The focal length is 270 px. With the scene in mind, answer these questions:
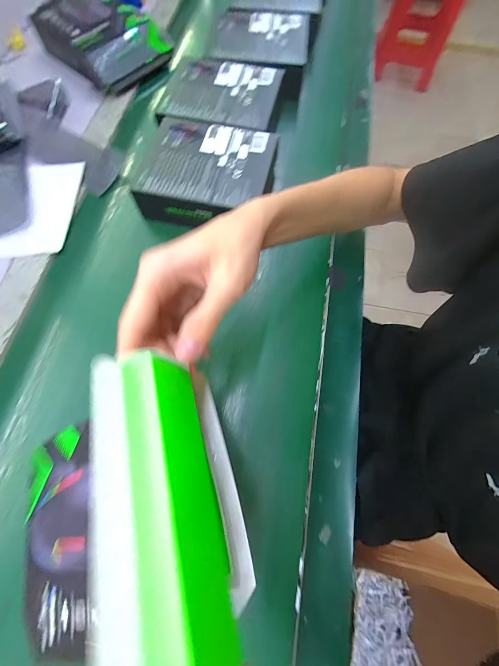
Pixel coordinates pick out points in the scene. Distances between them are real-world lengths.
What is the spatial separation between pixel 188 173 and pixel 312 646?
1.814ft

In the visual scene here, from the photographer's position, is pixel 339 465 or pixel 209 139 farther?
pixel 209 139

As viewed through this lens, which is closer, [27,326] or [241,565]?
[241,565]

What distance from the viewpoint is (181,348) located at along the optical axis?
0.18 m

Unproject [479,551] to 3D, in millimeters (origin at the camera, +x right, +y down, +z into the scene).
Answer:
(245, 232, 287)

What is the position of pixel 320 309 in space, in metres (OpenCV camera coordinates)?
(0.102, -0.034, 0.389)

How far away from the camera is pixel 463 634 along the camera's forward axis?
67.9cm

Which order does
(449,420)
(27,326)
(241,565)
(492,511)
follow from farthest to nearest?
(27,326) > (449,420) > (492,511) > (241,565)

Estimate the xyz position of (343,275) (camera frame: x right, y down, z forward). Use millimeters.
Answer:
(138, -85, 398)

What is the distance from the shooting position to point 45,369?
1.103 feet

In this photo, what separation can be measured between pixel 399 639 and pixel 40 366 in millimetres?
1091

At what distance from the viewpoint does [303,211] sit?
246mm

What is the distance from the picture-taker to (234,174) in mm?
380

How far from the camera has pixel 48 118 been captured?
1.515 feet

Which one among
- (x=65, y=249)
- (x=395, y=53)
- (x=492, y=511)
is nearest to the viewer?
(x=492, y=511)

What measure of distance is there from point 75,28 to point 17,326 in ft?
1.75

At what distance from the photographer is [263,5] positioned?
0.53 meters

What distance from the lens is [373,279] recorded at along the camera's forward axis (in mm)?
1105

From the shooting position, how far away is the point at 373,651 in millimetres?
716

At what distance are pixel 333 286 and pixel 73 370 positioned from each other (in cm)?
36.8

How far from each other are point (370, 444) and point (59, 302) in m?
0.48

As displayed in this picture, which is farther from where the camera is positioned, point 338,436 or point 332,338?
point 332,338

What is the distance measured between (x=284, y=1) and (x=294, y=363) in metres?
0.69
